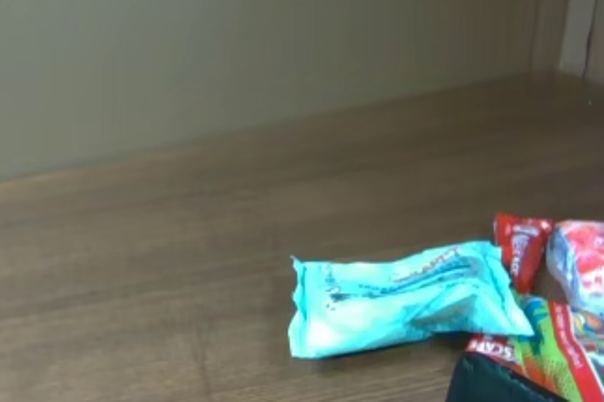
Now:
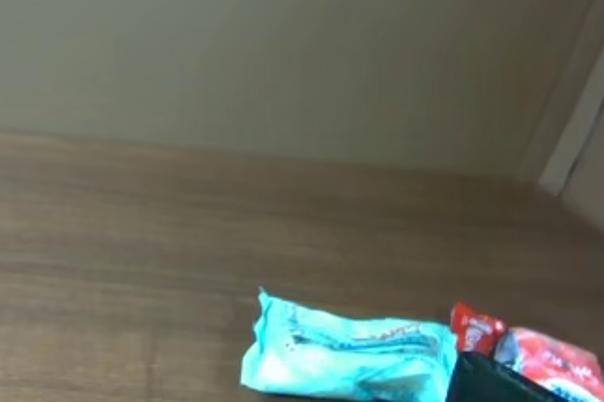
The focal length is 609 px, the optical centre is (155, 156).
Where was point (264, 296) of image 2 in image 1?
[297, 263]
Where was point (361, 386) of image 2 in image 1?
[413, 325]
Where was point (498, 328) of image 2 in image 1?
[544, 227]
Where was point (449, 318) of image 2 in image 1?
[492, 232]
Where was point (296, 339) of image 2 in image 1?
[334, 297]
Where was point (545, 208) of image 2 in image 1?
[571, 91]
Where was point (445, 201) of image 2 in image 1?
[466, 114]
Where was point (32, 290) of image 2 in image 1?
[74, 322]
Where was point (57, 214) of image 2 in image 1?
[82, 241]
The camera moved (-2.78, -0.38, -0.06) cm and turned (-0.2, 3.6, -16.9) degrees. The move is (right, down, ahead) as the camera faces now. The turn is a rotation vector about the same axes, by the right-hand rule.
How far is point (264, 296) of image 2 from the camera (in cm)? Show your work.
In image 1: (297, 263)
Lens distortion: small
Without the rotation = (297, 263) rotated by (0.2, -3.6, 16.9) degrees = (221, 290)
Parallax in x = 221 − 264 = -43 px
Pixels from centre = 221 − 155 = 66 px
Depth = (focal length × move right − pixels from centre × move ahead) ÷ parallax = (609 × (-2.78) − 66 × (-0.06)) ÷ (-43) = (-1693.02 − (-3.96)) ÷ (-43) = -1689.06 ÷ (-43) = 39.3 cm
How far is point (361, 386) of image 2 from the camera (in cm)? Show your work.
In image 1: (413, 325)
Lens distortion: small
Without the rotation = (413, 325) rotated by (0.2, -3.6, 16.9) degrees = (311, 380)
Parallax in x = 311 − 361 = -50 px
Pixels from centre = 311 − 155 = 156 px
Depth = (focal length × move right − pixels from centre × move ahead) ÷ parallax = (609 × (-2.78) − 156 × (-0.06)) ÷ (-50) = (-1693.02 − (-9.36)) ÷ (-50) = -1683.66 ÷ (-50) = 33.7 cm
